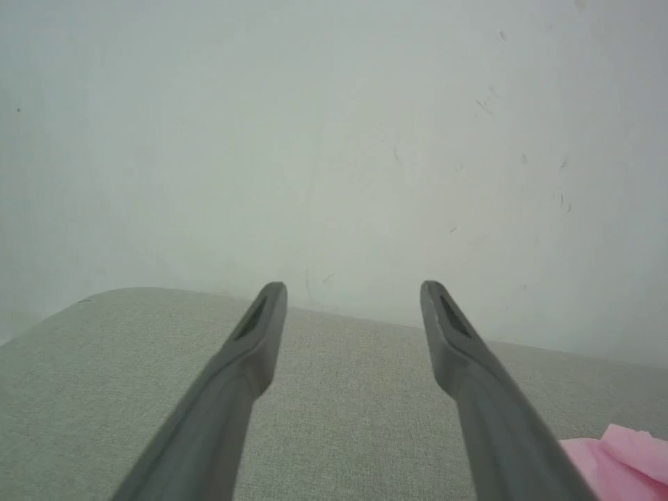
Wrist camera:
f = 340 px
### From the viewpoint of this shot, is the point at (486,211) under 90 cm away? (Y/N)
Y

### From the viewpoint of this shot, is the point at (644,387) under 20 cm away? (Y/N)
N

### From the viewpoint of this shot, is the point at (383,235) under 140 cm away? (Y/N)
Y

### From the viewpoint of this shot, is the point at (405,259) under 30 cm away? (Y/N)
N

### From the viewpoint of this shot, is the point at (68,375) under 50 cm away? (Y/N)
Y

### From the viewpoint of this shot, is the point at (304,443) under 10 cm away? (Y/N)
N

